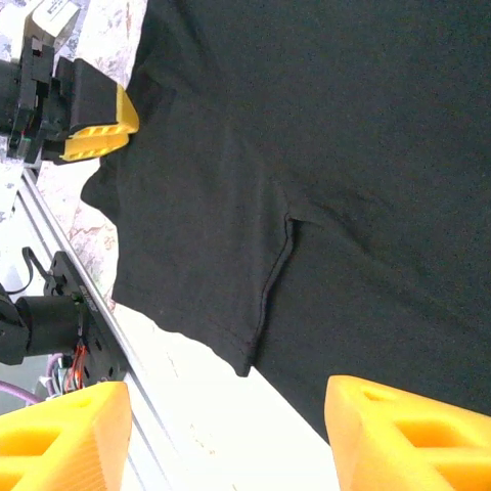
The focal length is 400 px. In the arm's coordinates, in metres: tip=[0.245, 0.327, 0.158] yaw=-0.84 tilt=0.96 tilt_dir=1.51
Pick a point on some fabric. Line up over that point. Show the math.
Fabric: at (361, 135)
Spot straight below the gripper: (434, 352)
Offset right in the image: about -0.023 m
Offset up in the image: about 0.118 m
Image right, in the arm's axes = (cos(yaw), sin(yaw)) = (cos(-0.84), sin(-0.84)) = (0.667, -0.745)
Image up, in the arm's axes = (-sin(yaw), cos(yaw)) = (0.745, 0.667)
Move = offset right * image right + offset up * image up = -0.023 * (0.667, -0.745) + 0.118 * (0.745, 0.667) = (0.073, 0.096) m
Target = tip + move = (0.245, 0.327) + (0.073, 0.096) = (0.318, 0.423) m
Distance to move = sqrt(0.073^2 + 0.096^2) = 0.121 m
Lined up to begin with (within 0.02 m)? 0.121 >= 0.02, so no
